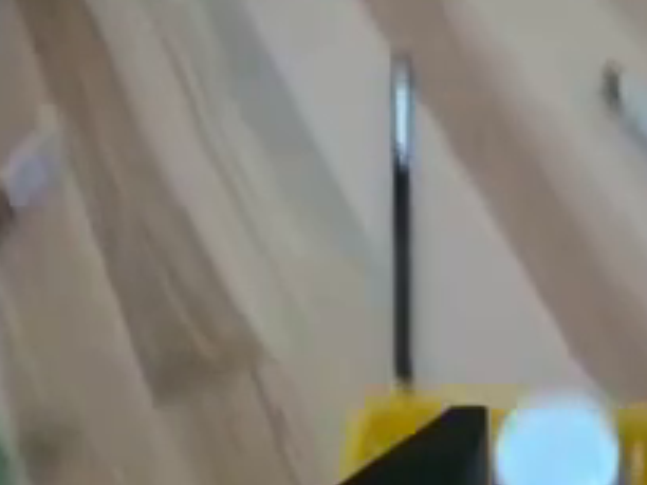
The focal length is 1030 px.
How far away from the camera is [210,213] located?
1.321 feet

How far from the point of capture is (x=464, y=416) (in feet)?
0.330

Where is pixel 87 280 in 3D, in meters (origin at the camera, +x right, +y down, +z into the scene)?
(-0.081, 0.014, 0.397)

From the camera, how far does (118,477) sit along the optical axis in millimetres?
349

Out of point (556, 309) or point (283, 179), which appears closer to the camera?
point (556, 309)

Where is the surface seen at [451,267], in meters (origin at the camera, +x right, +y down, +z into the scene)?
(0.046, 0.009, 0.366)

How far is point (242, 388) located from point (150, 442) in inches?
1.30

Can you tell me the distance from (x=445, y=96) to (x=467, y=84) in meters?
0.011

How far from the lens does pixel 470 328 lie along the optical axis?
351 millimetres

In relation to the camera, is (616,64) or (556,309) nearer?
(556,309)

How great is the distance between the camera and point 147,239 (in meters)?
0.402

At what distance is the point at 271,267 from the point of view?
0.383 metres

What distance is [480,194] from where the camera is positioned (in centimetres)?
38.1

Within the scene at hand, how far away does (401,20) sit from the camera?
441mm

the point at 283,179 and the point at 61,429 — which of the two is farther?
the point at 283,179

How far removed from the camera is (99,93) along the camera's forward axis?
0.450 metres

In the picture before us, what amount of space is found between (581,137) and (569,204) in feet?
0.105

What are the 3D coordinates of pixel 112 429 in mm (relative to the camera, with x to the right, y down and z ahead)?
(-66, 62, 360)

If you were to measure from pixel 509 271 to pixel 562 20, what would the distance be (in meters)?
0.126

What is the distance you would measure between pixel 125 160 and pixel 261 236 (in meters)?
0.070

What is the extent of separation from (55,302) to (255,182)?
8.2 cm
